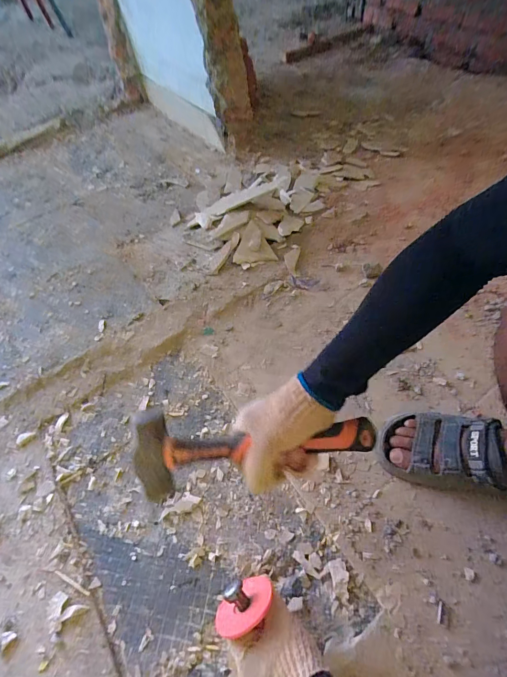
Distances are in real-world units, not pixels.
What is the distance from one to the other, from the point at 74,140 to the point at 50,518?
1317 mm

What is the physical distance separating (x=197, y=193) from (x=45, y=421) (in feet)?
2.436

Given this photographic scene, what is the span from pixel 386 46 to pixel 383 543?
6.855 ft

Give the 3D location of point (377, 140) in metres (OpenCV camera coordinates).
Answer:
(0.417, -0.667, 1.130)

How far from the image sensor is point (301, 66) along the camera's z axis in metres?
1.429

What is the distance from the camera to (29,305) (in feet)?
2.716

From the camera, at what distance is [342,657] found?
430 mm

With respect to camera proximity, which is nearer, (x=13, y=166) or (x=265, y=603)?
(x=265, y=603)

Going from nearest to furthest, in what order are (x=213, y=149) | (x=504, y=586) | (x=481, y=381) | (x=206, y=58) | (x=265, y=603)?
(x=265, y=603) < (x=504, y=586) < (x=481, y=381) < (x=206, y=58) < (x=213, y=149)

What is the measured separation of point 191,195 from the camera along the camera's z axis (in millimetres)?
1019

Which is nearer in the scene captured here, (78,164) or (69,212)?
(69,212)

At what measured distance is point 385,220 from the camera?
90.8 centimetres

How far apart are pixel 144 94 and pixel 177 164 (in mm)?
461

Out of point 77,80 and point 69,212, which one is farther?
point 77,80

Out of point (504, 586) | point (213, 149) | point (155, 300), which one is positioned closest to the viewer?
point (504, 586)

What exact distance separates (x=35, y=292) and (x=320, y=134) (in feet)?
3.437

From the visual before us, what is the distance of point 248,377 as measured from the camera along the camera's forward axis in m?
0.674

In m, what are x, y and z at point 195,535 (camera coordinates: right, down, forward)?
(-0.091, 0.309, 0.529)

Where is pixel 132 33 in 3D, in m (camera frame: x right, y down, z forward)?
(-0.413, -1.038, 1.144)

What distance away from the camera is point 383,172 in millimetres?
1016

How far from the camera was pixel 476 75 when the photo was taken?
1.425m

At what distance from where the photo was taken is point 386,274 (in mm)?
368

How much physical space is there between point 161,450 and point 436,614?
1.398 feet
